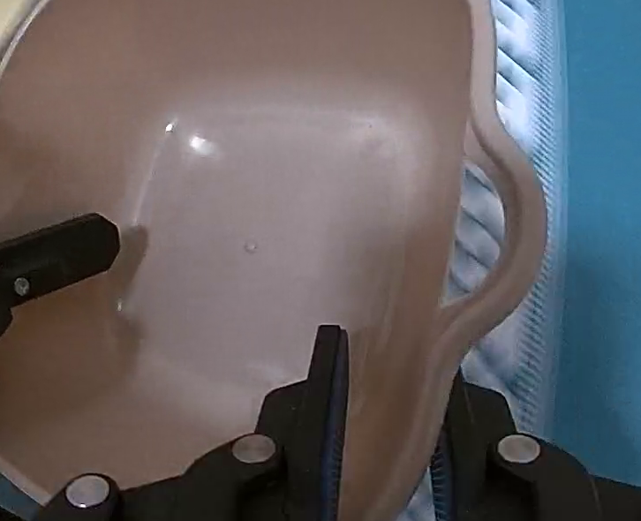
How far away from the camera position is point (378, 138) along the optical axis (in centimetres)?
17.7

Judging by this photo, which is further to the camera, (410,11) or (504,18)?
(504,18)

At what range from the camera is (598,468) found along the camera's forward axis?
14.4 cm

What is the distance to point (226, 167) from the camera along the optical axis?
199 millimetres

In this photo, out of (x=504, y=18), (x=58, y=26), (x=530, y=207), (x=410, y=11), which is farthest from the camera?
(x=504, y=18)

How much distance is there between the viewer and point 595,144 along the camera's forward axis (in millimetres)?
178

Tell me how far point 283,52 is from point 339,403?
13.0 cm

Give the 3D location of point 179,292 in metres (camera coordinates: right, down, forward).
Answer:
(-0.051, 0.012, 0.193)

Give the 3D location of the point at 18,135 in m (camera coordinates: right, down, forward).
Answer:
(-0.113, -0.043, 0.175)

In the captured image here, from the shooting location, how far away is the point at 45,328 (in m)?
0.18

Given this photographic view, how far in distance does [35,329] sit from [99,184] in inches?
2.43

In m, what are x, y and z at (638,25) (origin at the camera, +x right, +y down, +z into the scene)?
(0.133, -0.097, 0.184)

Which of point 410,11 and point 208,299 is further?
point 208,299

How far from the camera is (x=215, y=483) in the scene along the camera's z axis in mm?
75

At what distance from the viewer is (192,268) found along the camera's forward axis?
193 mm

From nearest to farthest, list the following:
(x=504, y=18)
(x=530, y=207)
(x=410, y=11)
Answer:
(x=530, y=207), (x=410, y=11), (x=504, y=18)

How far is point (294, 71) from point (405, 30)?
52 millimetres

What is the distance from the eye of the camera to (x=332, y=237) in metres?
0.18

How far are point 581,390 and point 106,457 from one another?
0.15 m

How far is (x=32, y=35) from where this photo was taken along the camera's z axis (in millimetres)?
167

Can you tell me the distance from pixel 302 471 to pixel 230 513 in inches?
0.58

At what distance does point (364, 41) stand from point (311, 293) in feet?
0.27
